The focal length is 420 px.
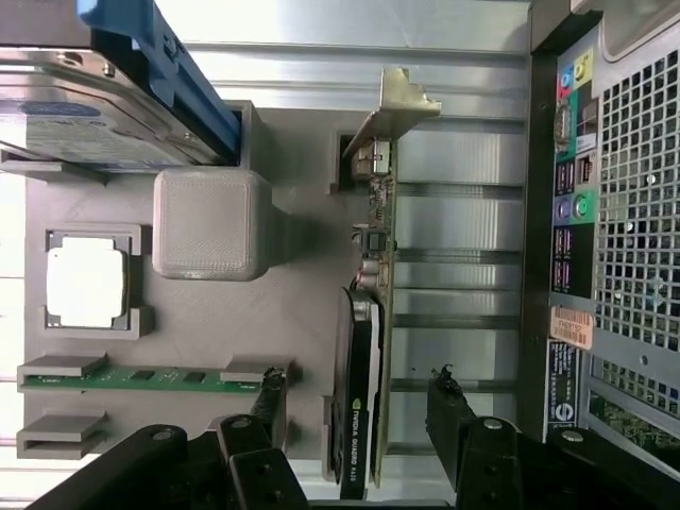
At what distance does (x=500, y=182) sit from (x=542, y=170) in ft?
0.081

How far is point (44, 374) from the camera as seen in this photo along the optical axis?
22.3cm

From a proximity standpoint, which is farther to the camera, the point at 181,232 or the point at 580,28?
the point at 580,28

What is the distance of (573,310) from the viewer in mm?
214

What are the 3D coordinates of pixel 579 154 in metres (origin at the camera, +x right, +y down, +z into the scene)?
(0.122, -0.053, 0.210)

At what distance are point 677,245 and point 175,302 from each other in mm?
242

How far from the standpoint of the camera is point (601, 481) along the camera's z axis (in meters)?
0.082

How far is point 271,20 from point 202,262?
0.668 ft

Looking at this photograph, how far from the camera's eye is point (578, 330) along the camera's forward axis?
20.8 centimetres

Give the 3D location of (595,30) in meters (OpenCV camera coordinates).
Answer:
(0.125, -0.112, 0.201)

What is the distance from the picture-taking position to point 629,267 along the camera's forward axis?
0.176 m

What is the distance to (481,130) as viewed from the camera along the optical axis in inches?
9.89

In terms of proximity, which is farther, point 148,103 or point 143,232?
point 143,232

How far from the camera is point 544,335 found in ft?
0.779

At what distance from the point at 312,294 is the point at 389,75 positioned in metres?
0.149

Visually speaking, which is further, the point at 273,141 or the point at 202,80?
the point at 273,141

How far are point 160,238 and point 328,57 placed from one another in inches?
7.42

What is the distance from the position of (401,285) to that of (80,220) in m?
0.193

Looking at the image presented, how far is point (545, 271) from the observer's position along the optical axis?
0.775 ft

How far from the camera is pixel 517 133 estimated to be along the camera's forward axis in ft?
0.824

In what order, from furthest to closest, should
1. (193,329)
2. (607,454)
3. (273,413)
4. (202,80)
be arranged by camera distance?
1. (193,329)
2. (202,80)
3. (273,413)
4. (607,454)

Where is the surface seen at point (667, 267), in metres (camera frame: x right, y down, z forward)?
(0.122, 0.003, 0.154)

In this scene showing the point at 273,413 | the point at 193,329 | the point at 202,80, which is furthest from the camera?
the point at 193,329
